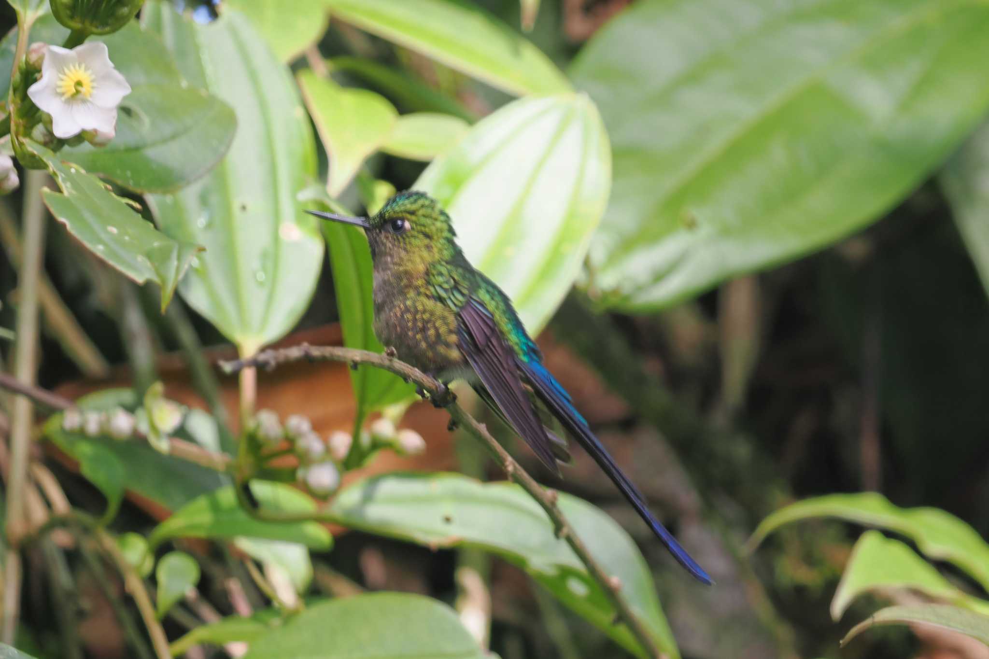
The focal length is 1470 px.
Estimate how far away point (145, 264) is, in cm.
32.2
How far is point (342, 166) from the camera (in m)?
0.492
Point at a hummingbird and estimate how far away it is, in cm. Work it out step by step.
Position in the image: (477, 339)
Edge pixels: (322, 211), (705, 582)
Size in pixels = sqrt((705 - 322)^2 + (582 - 211)^2) = 533 px
Physical size ≈ 15.2 cm
Distance = focal length * physical size / size in pixels = 1470 * 15.2 / 533 = 41.9 cm
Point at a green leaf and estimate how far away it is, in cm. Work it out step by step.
Position in the image: (528, 197)
Edge pixels: (530, 331), (540, 98)
Size in pixels = sqrt((540 - 530)^2 + (331 - 98)^2) = 233 px
Physical size ≈ 7.6 cm
Distance = focal length * physical size / size in pixels = 1470 * 7.6 / 233 = 47.9 cm
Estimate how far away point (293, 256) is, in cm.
45.9
